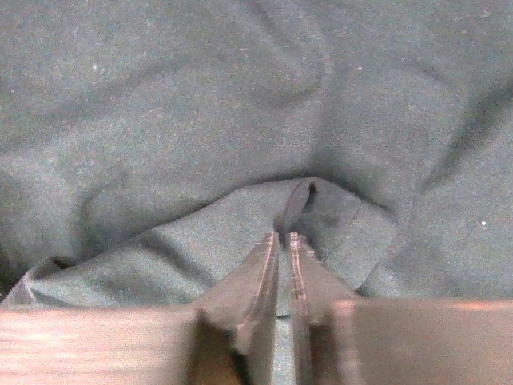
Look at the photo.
### To grab the fabric at (139,116), do I steer left or right? Return JSON.
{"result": "left"}

### How far is the fabric at (139,116) from where the picture was taken? (in meters) No need to be exact. Return JSON.
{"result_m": 0.17}

